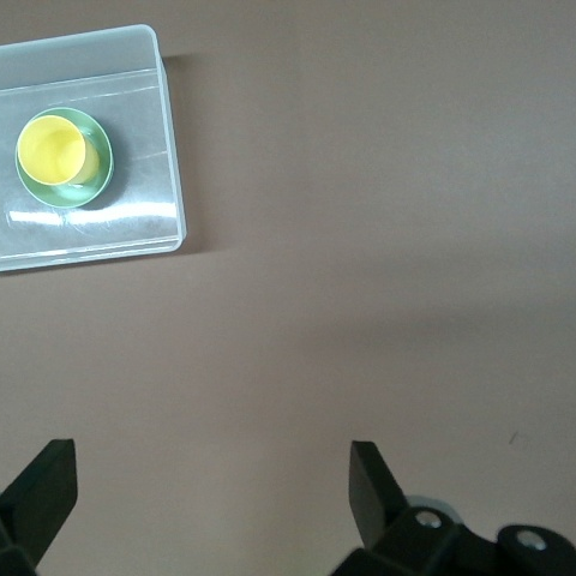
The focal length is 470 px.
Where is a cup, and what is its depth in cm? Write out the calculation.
Location: (55, 155)
Opposite edges: (17, 150), (96, 150)
Size in pixels = 96 - 17 = 79 px
Physical size ≈ 8.6 cm
Depth = focal length · physical size / size in pixels = 470 · 8.6 / 79 = 51.2 cm
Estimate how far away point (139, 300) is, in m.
0.625
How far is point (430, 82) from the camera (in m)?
0.579
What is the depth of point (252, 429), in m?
0.643
